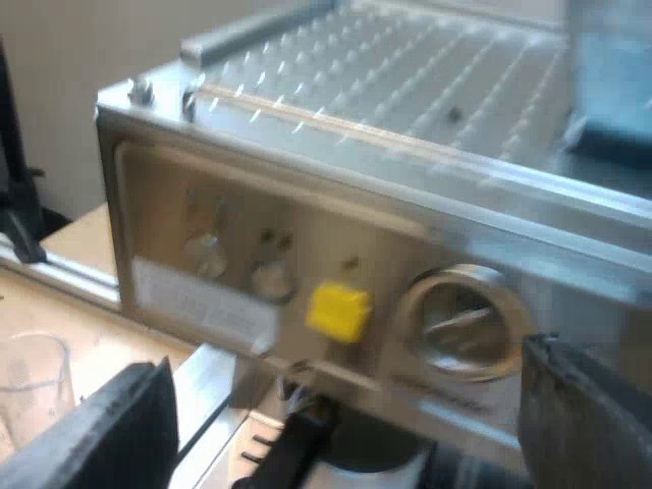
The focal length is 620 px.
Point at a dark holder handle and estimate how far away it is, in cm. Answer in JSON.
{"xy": [295, 447], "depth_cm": 29.1}
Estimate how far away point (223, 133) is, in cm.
22.6
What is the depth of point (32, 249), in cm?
64.3
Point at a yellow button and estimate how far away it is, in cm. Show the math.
Position in the image: (338, 312)
Opposite edges: (310, 302), (368, 321)
Apparent size = sqrt((368 - 310)^2 + (321 - 302)^2) = 61 px
Physical size: about 2.4 cm
Distance = focal length * physical size / apparent size = 620 * 2.4 / 61 = 24.4 cm
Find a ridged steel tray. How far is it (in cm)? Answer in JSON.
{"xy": [428, 83], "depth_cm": 30.6}
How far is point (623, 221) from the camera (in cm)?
20.6
